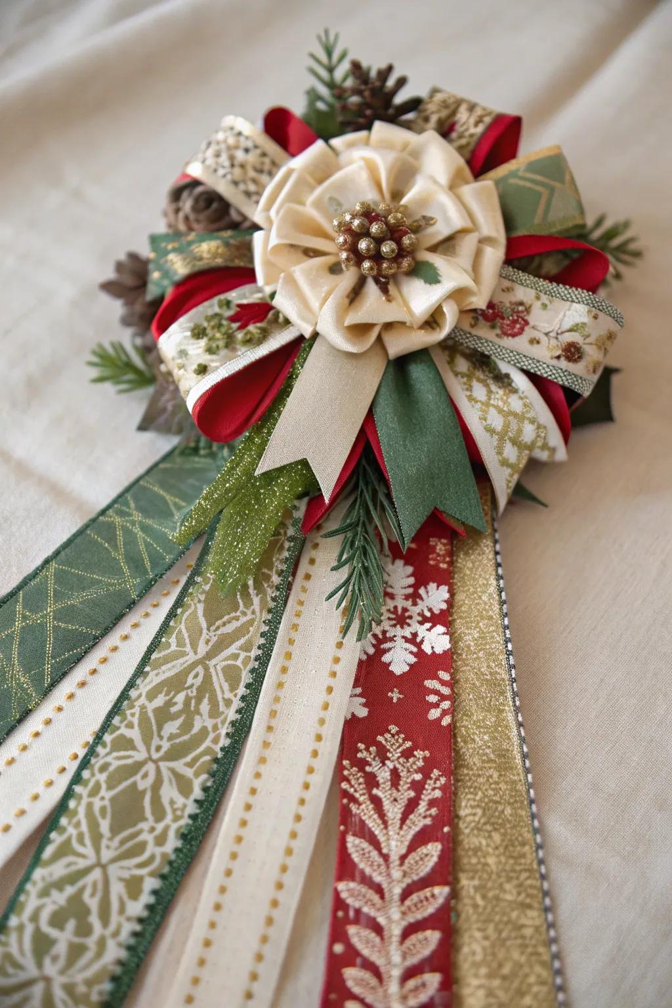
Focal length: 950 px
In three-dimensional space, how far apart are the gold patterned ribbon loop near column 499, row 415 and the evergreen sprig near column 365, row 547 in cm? 6.9
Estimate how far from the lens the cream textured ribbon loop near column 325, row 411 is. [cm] 33.7
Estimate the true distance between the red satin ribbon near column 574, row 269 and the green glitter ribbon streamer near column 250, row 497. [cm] 15.4
